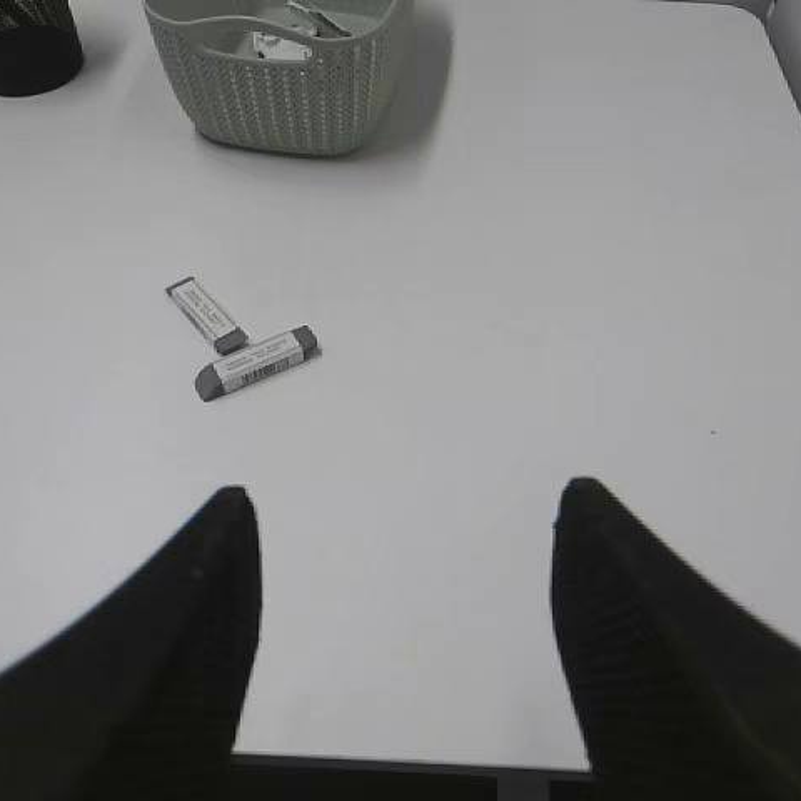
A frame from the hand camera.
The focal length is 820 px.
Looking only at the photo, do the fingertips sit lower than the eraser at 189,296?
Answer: Yes
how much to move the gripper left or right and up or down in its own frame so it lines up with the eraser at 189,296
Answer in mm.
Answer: 114 millimetres left, then 73 millimetres down
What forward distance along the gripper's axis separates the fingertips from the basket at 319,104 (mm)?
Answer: 411 millimetres
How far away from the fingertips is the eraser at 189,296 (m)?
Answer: 0.348 metres
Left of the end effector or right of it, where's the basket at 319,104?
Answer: Left
